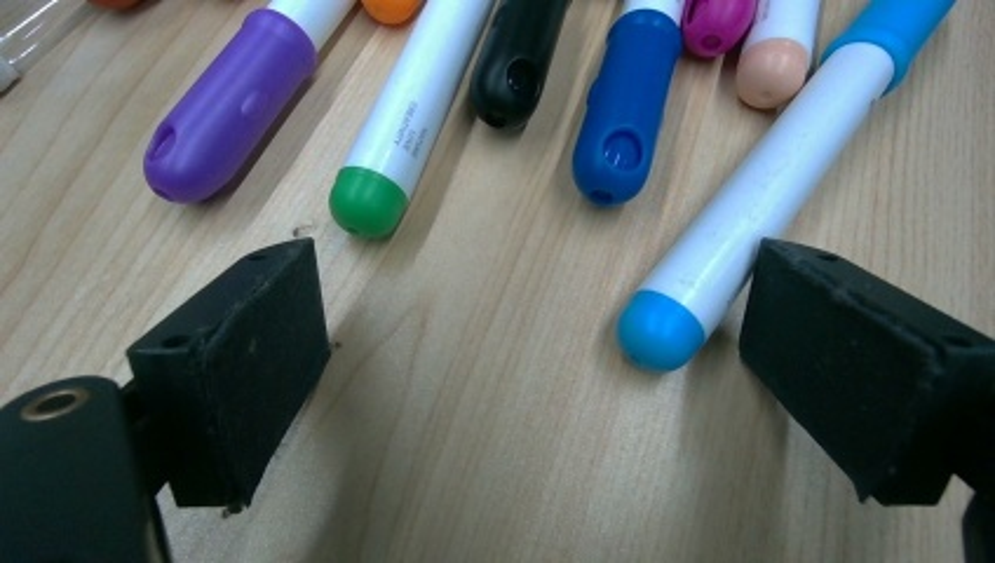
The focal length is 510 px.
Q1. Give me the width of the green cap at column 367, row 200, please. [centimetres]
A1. about 1.4 cm

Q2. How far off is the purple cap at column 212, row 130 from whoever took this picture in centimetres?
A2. about 10.4 cm

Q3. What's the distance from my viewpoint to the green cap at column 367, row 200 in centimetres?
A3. about 9.9 cm

